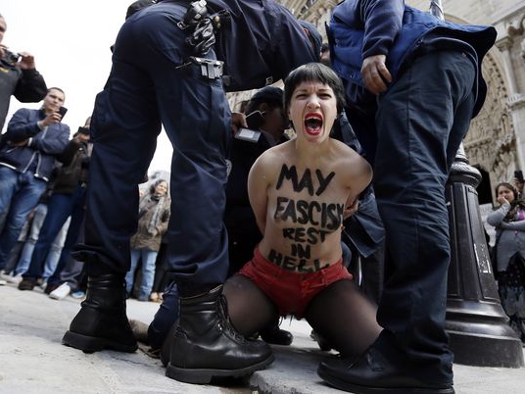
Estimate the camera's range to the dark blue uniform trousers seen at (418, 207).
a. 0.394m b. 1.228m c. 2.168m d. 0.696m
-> b.
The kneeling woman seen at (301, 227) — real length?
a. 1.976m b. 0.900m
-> b.
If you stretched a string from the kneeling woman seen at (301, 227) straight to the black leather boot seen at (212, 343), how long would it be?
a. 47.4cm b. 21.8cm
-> a.
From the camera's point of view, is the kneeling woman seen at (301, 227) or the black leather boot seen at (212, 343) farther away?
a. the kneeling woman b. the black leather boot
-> a.
